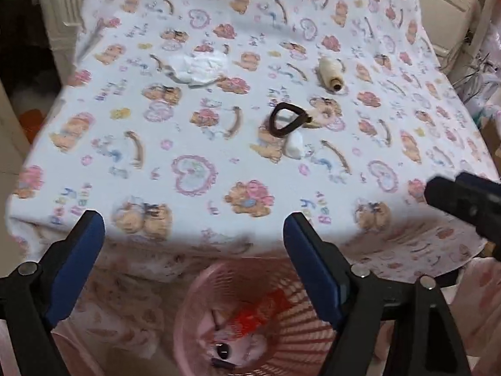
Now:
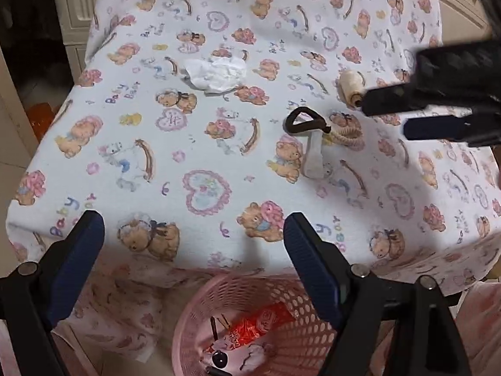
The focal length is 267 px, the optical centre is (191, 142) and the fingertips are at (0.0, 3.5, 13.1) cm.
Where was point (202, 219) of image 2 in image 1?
[191, 199]
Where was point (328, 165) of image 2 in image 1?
[309, 146]
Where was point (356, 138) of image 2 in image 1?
[336, 119]
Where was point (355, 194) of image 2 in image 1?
[337, 170]
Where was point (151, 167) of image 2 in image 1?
[141, 155]
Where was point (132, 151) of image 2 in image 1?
[123, 142]
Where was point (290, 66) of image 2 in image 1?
[271, 57]
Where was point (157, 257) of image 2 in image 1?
[151, 238]
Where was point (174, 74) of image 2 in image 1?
[159, 70]
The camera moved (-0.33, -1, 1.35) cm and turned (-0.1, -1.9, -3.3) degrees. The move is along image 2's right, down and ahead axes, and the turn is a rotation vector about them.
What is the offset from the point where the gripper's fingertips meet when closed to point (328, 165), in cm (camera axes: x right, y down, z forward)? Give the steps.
Match in image 1: (309, 146)
Lens distortion: too large to triangulate
Depth ≈ 19.5 cm
Right of the camera ≈ 11.0 cm
Down from the camera ≈ 1.9 cm
From the fingertips = (right, down, depth) - fingertips = (11.0, 1.9, 19.5) - (0.0, 3.5, 13.1) = (11.0, -1.6, 6.4) cm
Would the fingertips close on that exact spot? no
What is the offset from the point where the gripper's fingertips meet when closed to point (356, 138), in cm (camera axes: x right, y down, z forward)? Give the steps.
Match in image 1: (336, 119)
Lens distortion: large, but it has little effect on this depth
With the camera's turn undone = (336, 119) rotated by (0.1, 1.9, 3.3) degrees = (349, 127)
Disparity in y = 127 - 138 = -11 px
Pixels from centre = 127 - 142 = -15 px
Depth = (focal length × move down - pixels from centre × move ahead) / disparity = (267 × (-1) - (-15) × 1.35) / (-11) = (-267 - (-20.25)) / (-11) = -246.75 / (-11) = 22.4 cm
Right of the camera ≈ 15.9 cm
Down from the camera ≈ -0.4 cm
From the fingertips = (right, down, depth) - fingertips = (15.9, -0.4, 22.4) - (0.0, 3.5, 13.1) = (15.9, -3.9, 9.3) cm
Would the fingertips close on that exact spot? no
